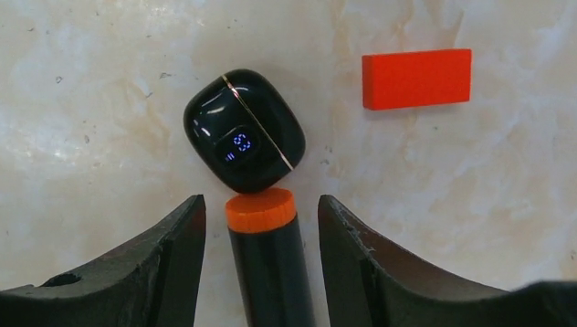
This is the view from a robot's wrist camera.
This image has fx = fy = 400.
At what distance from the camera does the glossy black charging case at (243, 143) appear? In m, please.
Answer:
0.168 m.
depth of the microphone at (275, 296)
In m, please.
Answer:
0.184 m.
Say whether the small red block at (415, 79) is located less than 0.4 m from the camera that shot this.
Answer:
Yes.
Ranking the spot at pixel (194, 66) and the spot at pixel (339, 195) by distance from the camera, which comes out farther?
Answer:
The spot at pixel (339, 195).
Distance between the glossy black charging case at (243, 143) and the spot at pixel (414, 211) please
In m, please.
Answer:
0.108 m.
